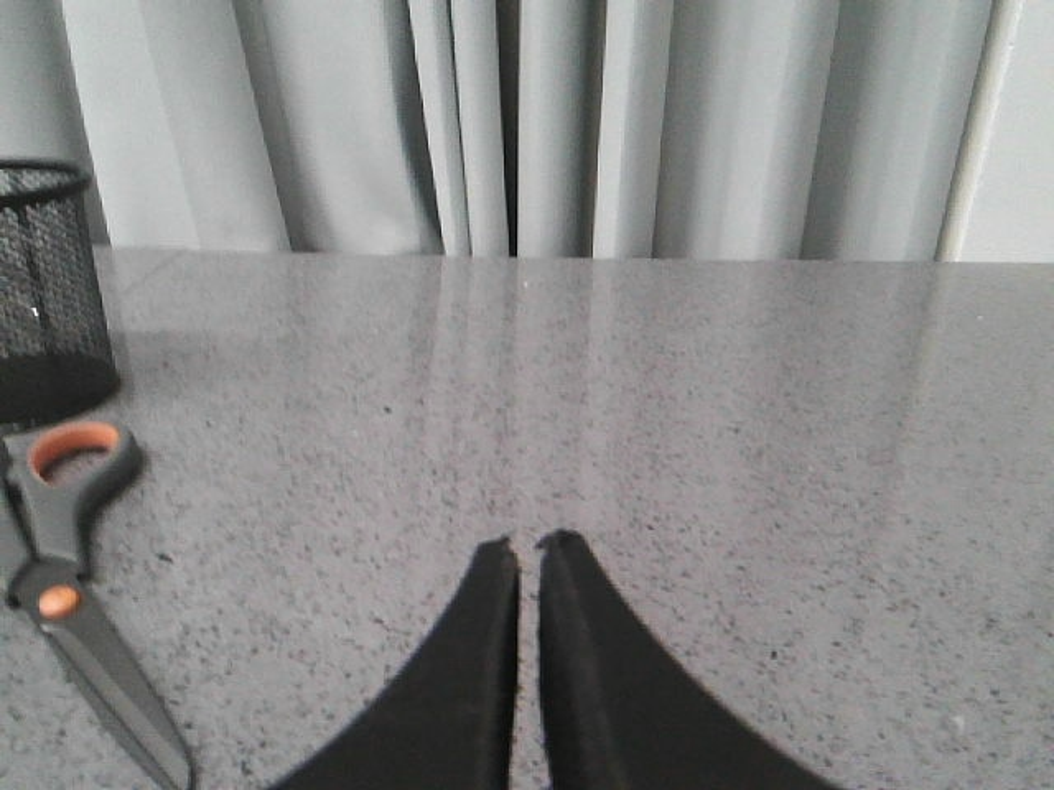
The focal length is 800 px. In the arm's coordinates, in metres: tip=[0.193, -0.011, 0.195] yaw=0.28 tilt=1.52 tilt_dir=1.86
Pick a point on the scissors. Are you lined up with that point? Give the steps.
Scissors: at (45, 511)
Spot straight below the gripper: below the image
Gap right in the image ~ -0.163 m
Gap up in the image ~ 0.138 m
Image right, in the arm's axes = (cos(yaw), sin(yaw)) = (cos(0.28), sin(0.28)) = (0.961, 0.276)
Image up, in the arm's axes = (-sin(yaw), cos(yaw)) = (-0.276, 0.961)
Move = gap right * image right + gap up * image up = -0.163 * (0.961, 0.276) + 0.138 * (-0.276, 0.961) = (-0.195, 0.088) m
Goal = tip + move = (0.193, -0.011) + (-0.195, 0.088) = (-0.002, 0.077) m
Distance to move = sqrt((-0.195)**2 + 0.088**2) = 0.214 m
Lined up (within 0.02 m)? 0.214 >= 0.02, so no
